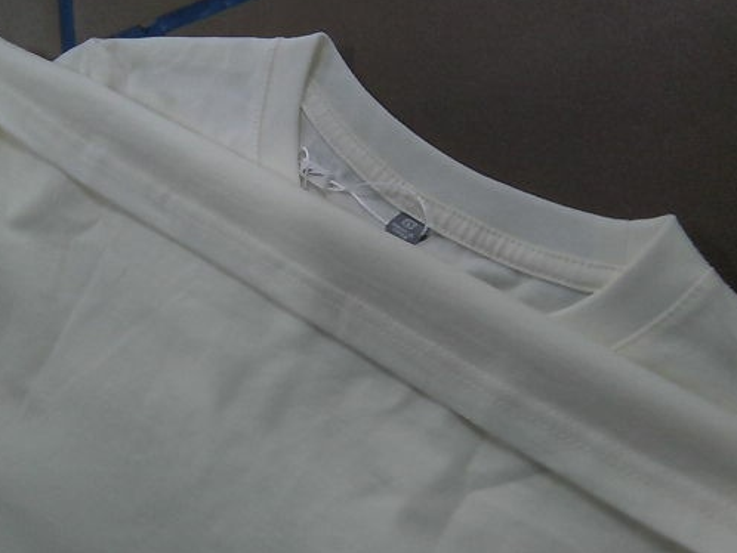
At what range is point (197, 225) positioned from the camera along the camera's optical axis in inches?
12.15

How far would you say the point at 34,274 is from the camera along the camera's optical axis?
34.5 centimetres

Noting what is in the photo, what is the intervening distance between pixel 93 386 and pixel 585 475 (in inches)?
8.76

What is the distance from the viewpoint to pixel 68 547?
1.018 ft

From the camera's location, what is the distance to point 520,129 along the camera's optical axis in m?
0.273

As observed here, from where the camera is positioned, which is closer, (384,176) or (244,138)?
(384,176)

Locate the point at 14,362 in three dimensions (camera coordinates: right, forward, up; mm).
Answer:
(-182, 345, -45)

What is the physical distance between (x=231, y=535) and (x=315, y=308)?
0.103m

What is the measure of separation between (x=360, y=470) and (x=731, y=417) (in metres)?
0.134

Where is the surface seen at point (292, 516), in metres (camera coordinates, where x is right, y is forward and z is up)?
(-0.031, 0.276, -0.098)

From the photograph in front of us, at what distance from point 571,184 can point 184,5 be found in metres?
0.209

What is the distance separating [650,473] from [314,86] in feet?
0.676

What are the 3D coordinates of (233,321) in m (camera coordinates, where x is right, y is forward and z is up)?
(-0.060, 0.301, -0.020)

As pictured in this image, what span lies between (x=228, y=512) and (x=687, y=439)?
180mm

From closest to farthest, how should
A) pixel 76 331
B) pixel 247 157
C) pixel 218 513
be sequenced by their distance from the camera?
pixel 218 513
pixel 247 157
pixel 76 331

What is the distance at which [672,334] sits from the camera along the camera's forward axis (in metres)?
0.244

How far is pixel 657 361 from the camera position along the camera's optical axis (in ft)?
0.796

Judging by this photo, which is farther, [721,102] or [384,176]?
[384,176]

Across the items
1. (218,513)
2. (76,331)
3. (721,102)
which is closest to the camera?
(721,102)

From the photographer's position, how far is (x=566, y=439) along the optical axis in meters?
0.244

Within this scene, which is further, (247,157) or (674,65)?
(247,157)

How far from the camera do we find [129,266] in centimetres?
32.7

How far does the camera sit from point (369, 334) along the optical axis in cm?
27.4
